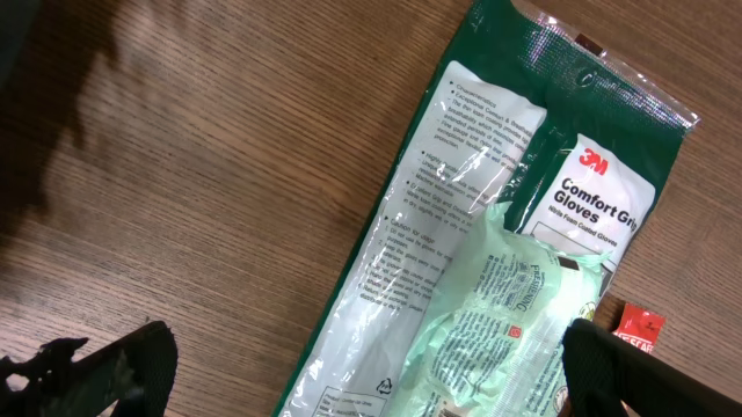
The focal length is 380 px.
For a loop over y counting down from height-1 in top-left-origin pixel coordinates, which is reached first, the pale green packet seen at (516,289) or the package seen at (495,111)? the pale green packet
In the camera's view, would moving the gripper a little to the right bring it sideways nearer to the pale green packet seen at (516,289)? yes
